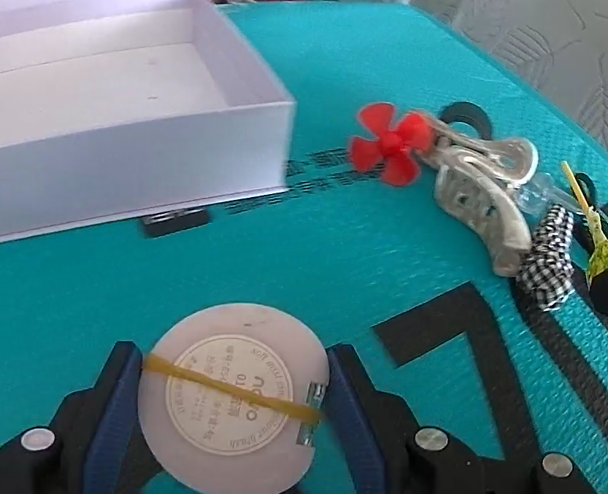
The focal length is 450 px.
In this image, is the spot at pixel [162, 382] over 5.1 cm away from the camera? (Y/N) Y.
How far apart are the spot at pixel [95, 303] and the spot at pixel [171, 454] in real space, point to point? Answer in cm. 10.4 cm.
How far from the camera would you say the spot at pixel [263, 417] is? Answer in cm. 10.9 cm.
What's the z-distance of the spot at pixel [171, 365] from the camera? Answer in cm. 11.1 cm.
